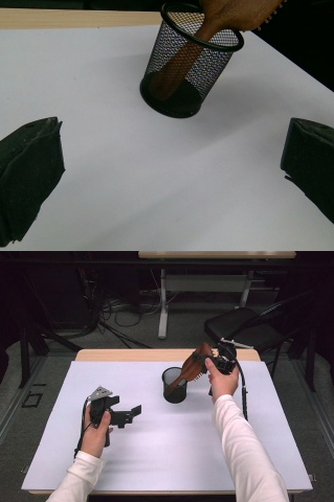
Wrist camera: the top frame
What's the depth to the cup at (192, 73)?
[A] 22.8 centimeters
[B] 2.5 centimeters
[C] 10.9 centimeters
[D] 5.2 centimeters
[A] 22.8 centimeters
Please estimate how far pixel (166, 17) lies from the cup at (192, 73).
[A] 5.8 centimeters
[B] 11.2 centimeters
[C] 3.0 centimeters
[A] 5.8 centimeters
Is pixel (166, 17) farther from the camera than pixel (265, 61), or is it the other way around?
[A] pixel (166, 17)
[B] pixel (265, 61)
[B] pixel (265, 61)
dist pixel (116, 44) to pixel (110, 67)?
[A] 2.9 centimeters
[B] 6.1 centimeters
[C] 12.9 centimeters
[B] 6.1 centimeters
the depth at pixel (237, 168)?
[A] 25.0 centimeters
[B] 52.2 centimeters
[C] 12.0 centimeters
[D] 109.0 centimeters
[A] 25.0 centimeters
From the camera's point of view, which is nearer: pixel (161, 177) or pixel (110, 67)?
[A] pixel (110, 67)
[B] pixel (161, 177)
[B] pixel (161, 177)
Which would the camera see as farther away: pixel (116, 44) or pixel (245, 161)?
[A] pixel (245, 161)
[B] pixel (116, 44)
[B] pixel (116, 44)
